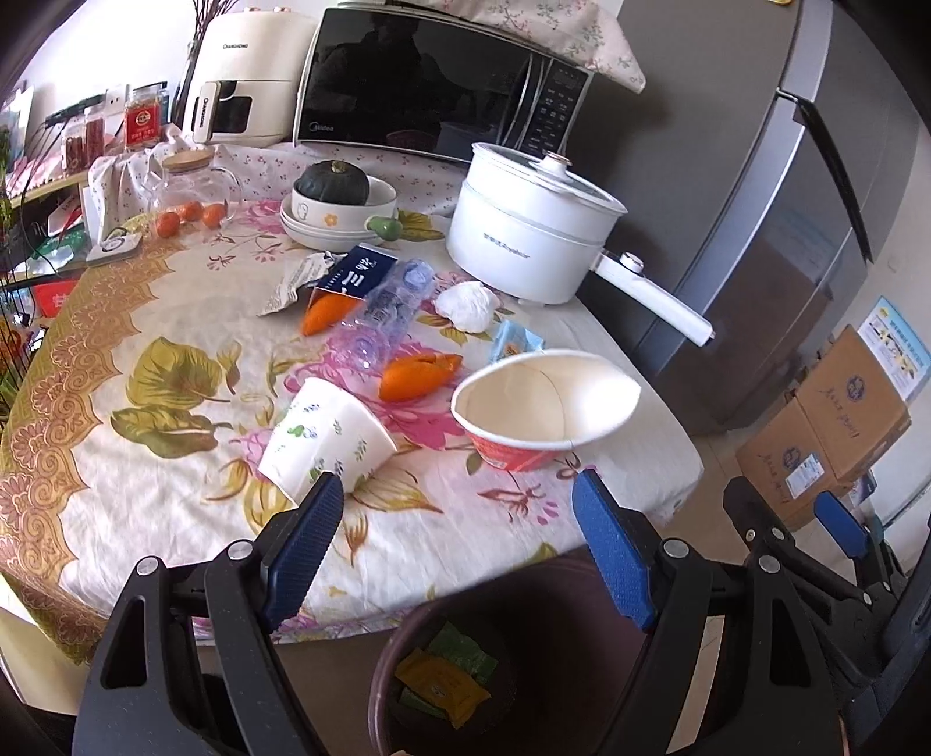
**Question:** From the camera's view, is it untrue that the white tissue is not to the left of the white leaf-print paper cup?
**Answer:** no

**Question:** If the photo were rotated 180 degrees, which side of the white tissue would the white leaf-print paper cup be on, left or right?
**Answer:** right

**Question:** Would the white leaf-print paper cup need a longer hook than the white tissue to pull it in to the camera?
**Answer:** no

**Question:** With only the camera's flash lighting them and equally reflective surfaces, which should I tell someone will look brighter, the white leaf-print paper cup or the white tissue?
**Answer:** the white leaf-print paper cup

